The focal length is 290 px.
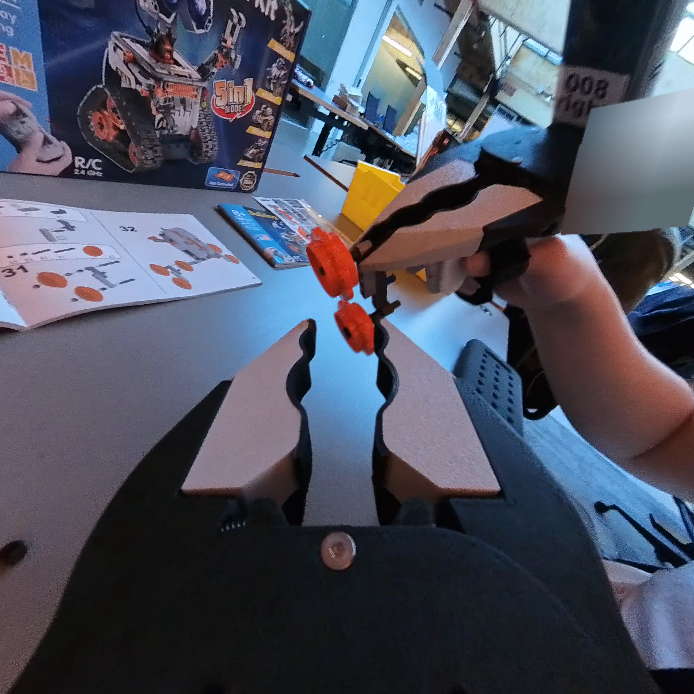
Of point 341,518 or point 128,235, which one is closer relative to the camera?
point 341,518

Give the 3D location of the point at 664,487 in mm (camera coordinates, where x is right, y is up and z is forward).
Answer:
(324, -143, 298)

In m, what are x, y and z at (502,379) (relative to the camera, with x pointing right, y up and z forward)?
(0.216, -0.045, 0.403)

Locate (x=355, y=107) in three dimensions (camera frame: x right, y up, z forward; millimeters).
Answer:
(76, 2251, 2737)

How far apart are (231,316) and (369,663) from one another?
0.836 feet

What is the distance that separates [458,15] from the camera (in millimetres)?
4873

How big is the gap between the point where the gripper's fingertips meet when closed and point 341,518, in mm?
128

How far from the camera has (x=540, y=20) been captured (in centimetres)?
452.6

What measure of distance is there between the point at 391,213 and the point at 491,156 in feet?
0.257

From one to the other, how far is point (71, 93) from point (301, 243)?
0.830 ft

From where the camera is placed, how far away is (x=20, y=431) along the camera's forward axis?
0.139 meters

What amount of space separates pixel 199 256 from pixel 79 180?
134 millimetres

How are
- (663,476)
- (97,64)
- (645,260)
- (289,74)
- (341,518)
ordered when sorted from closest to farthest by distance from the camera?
1. (341,518)
2. (97,64)
3. (663,476)
4. (289,74)
5. (645,260)

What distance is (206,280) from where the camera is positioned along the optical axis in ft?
0.898

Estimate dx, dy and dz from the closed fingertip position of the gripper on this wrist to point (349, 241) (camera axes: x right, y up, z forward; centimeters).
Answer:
(0.6, 18.0, 38.5)

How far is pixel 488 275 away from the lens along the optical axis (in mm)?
175

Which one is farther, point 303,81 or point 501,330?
point 303,81

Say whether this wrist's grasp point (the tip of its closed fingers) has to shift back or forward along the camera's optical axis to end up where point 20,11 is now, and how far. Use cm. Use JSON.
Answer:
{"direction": "forward", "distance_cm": 4.4}

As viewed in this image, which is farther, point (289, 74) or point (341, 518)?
point (289, 74)

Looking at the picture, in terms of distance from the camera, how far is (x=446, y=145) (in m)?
1.023

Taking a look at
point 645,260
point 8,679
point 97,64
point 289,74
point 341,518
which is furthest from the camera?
point 645,260

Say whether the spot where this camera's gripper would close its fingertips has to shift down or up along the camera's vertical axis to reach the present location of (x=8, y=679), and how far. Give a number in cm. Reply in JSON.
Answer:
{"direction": "down", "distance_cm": 12.4}

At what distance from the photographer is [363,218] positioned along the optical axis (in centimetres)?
60.7

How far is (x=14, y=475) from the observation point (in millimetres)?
128

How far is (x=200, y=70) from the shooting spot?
297mm

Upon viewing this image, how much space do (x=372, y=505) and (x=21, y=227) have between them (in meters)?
0.317

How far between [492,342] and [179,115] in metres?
0.559
